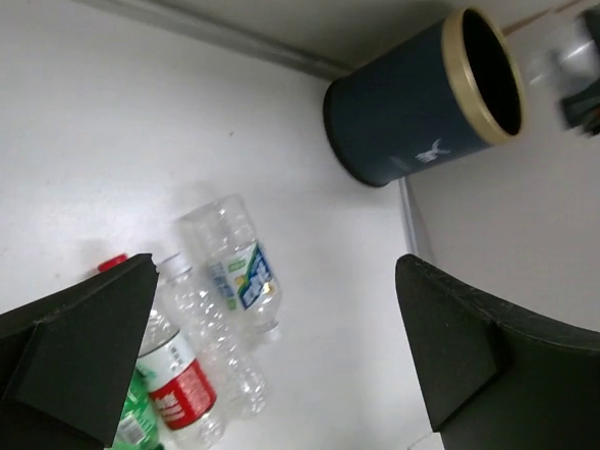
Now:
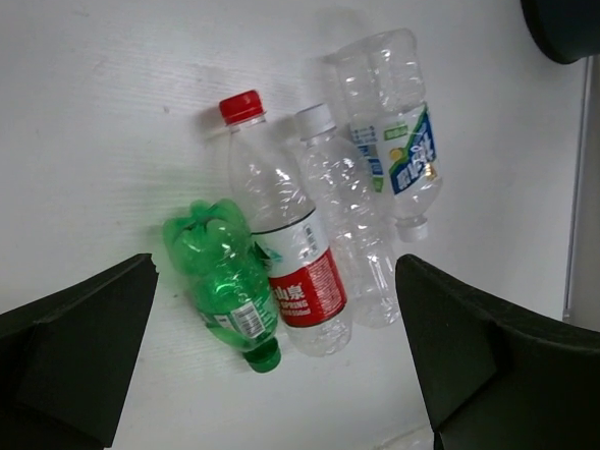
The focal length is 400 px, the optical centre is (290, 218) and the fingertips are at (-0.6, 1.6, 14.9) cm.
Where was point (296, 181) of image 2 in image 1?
[161, 314]
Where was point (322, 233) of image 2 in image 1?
[187, 349]
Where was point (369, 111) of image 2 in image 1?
[218, 251]
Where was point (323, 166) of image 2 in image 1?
[182, 298]
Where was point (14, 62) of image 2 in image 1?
out of view
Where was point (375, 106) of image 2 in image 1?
[221, 248]
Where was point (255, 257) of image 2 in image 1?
[134, 377]
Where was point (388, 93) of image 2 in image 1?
[228, 238]
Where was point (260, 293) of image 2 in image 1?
[138, 405]
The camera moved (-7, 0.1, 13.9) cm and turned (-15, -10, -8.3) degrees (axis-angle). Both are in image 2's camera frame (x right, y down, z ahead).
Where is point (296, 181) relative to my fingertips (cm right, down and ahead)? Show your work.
In image 1: (161, 314)
Lens distortion: small
Without the rotation = (161, 314) rotated by (15, 10, 8.3) degrees = (232, 193)
Shift in x = 232 - 296 = -64 px
Pixels from centre = 232 - 290 = -58 px
Depth = (focal length * move right - pixels from centre * move ahead) / shift = (400 * (-7) - (-58) * 13.9) / (-64) = (-2800 - (-806.2)) / (-64) = -1993.8 / (-64) = 31.2 cm
Right of the camera = (x - centre x) * depth / focal length = (296 - 290) * 31.2 / 400 = 0.5 cm
Down from the camera = (y - centre y) * depth / focal length = (181 - 218) * 31.2 / 400 = -2.9 cm
Offset = (right, down, depth) - fingertips = (0.5, -2.9, 31.2) - (-0.6, 1.6, 14.9) = (1.1, -4.5, 16.3) cm
Is that point where the fingertips would close? no
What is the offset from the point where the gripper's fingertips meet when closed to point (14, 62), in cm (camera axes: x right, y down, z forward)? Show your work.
In image 1: out of view, so can't triangulate
Depth ~ 25.4 cm
Right of the camera ~ -17.8 cm
Down from the camera ~ -10.1 cm
Offset = (right, down, depth) - fingertips = (-17.8, -10.1, 25.4) - (-0.6, 1.6, 14.9) = (-17.2, -11.7, 10.5) cm
Is that point where the fingertips would close? no
